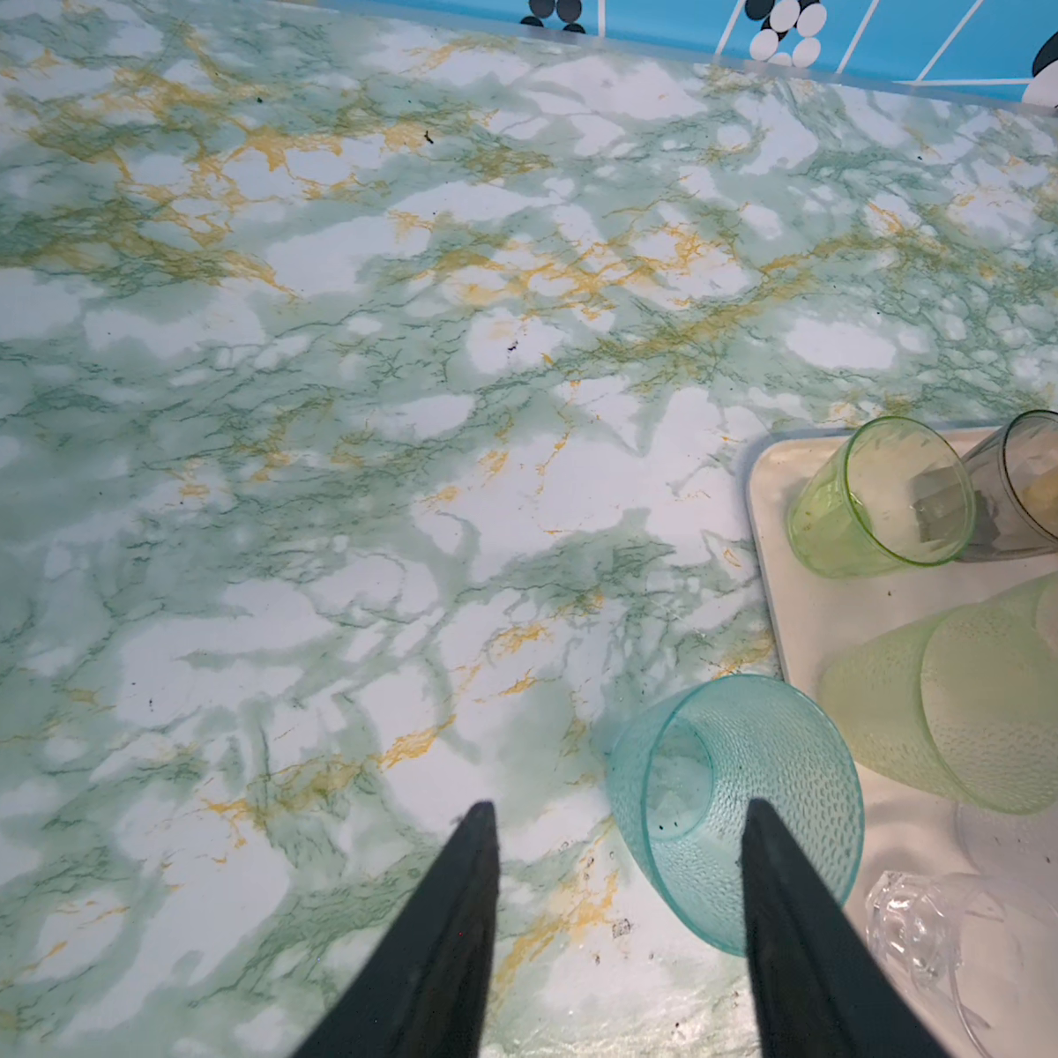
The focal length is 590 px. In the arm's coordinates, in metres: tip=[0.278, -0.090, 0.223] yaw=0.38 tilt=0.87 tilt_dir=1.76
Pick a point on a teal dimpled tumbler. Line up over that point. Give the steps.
Teal dimpled tumbler: pixel (701, 751)
Spot straight below the gripper: (513, 775)
Gap right in the picture ≈ 0.097 m
Gap up in the picture ≈ 0.010 m
Picture right, in the arm's axes = (cos(yaw), sin(yaw)) = (cos(0.38), sin(0.38)) = (0.929, 0.371)
Picture up, in the arm's axes = (-sin(yaw), cos(yaw)) = (-0.371, 0.929)
Move = gap right × picture right + gap up × picture up = 0.097 × (0.929, 0.371) + 0.010 × (-0.371, 0.929) = (0.086, 0.045) m
Target = tip + move = (0.278, -0.090) + (0.086, 0.045) = (0.364, -0.045) m
Distance to move = √(0.086² + 0.045²) = 0.097 m
Lined up to begin with (within 0.02 m)? 0.097 ≥ 0.02, so no
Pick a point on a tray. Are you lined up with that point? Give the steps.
Tray: pixel (824, 614)
Spot straight below the gripper: (513, 775)
Gap right in the picture ≈ 0.174 m
Gap up in the picture ≈ 0.078 m
Picture right, in the arm's axes = (cos(yaw), sin(yaw)) = (cos(0.38), sin(0.38)) = (0.929, 0.371)
Picture up, in the arm's axes = (-sin(yaw), cos(yaw)) = (-0.371, 0.929)
Move = gap right × picture right + gap up × picture up = 0.174 × (0.929, 0.371) + 0.078 × (-0.371, 0.929) = (0.133, 0.137) m
Target = tip + move = (0.278, -0.090) + (0.133, 0.137) = (0.411, 0.047) m
Distance to move = √(0.133² + 0.137²) = 0.191 m
Lined up (within 0.02 m)? 0.191 ≥ 0.02, so no
